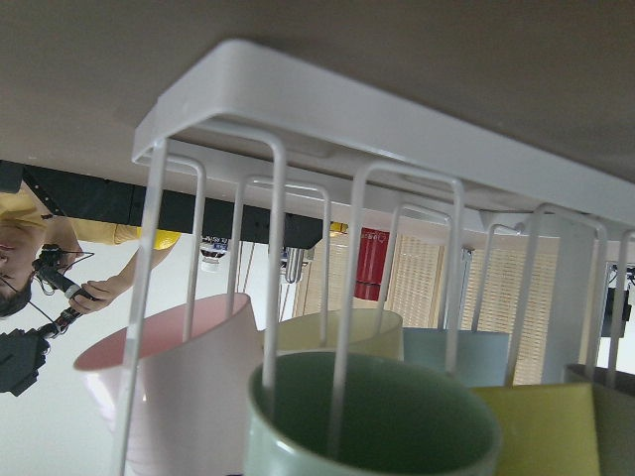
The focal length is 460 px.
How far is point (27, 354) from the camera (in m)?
1.00
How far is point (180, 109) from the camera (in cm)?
11.4
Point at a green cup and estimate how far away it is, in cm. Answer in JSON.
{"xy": [411, 420], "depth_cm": 16.0}
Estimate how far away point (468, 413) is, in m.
0.14
